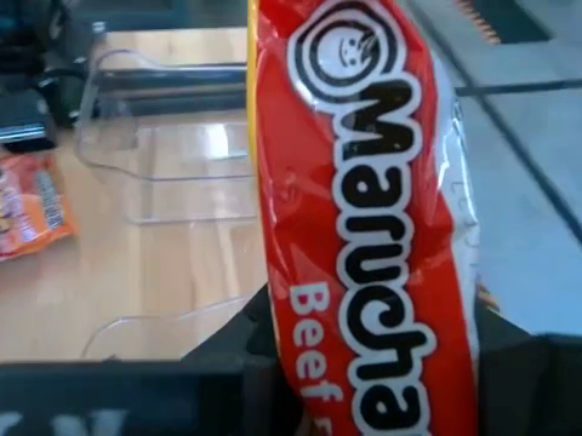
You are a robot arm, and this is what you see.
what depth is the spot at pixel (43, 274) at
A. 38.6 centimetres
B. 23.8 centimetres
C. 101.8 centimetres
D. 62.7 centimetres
A
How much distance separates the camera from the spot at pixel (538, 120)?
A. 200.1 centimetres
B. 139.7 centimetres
A
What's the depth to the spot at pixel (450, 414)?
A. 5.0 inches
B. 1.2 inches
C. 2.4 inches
C
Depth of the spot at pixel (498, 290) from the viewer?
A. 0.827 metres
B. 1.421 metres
B
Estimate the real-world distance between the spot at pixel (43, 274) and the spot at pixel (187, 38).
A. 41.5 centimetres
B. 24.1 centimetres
A
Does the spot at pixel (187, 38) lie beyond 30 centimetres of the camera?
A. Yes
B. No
A
